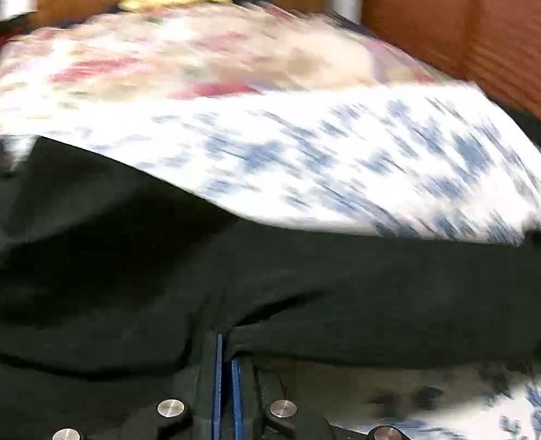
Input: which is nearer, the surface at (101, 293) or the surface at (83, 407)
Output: The surface at (83, 407).
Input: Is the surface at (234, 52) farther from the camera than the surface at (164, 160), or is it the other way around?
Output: The surface at (234, 52).
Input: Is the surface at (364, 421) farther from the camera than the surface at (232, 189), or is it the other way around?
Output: The surface at (232, 189).
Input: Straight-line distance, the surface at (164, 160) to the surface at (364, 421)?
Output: Approximately 278mm.
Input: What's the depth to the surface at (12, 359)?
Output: Approximately 134mm.
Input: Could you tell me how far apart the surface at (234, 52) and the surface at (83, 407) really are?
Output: Approximately 740mm.
